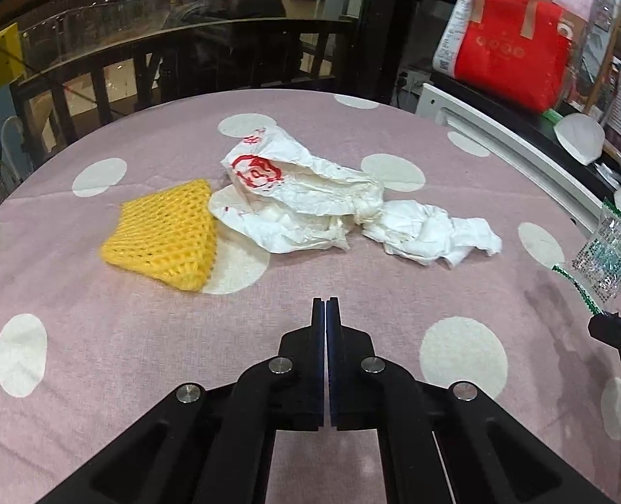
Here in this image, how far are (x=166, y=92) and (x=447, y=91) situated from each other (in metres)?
0.862

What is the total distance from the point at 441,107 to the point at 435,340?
1.885 ft

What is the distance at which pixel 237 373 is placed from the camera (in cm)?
15.6

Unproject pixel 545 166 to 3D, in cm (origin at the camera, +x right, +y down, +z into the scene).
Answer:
(45.3, -15.9, 41.8)

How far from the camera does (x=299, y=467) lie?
4.89 inches

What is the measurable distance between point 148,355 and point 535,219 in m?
0.406

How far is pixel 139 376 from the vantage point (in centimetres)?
14.4

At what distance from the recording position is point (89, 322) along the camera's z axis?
0.157 meters

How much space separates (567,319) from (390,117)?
0.358 meters

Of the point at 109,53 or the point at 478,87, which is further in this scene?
the point at 109,53

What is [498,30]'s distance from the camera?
382 mm

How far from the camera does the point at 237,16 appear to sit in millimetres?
1024

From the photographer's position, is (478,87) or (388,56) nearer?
(478,87)

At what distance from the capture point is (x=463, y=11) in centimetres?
41.3

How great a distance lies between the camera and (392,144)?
1.125 feet

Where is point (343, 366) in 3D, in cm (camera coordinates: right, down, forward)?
(1.0, 3.5, 8.4)

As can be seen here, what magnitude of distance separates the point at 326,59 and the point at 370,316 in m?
1.249

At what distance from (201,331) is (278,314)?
0.163ft

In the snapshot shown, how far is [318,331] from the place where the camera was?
10.2cm

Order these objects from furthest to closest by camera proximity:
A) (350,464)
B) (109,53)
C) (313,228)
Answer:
(109,53) → (313,228) → (350,464)

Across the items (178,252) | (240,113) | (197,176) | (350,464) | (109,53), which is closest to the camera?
(350,464)

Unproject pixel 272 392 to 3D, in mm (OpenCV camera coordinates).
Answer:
(-10, 37, 72)

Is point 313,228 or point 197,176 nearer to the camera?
point 313,228
